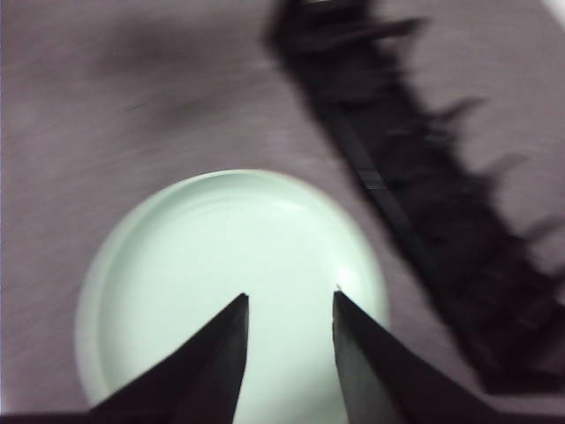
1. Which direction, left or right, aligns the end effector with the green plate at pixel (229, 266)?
left
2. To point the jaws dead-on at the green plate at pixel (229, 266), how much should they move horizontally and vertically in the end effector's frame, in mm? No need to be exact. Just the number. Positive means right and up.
(-48, -81)
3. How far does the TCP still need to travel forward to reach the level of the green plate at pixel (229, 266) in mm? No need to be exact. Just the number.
171
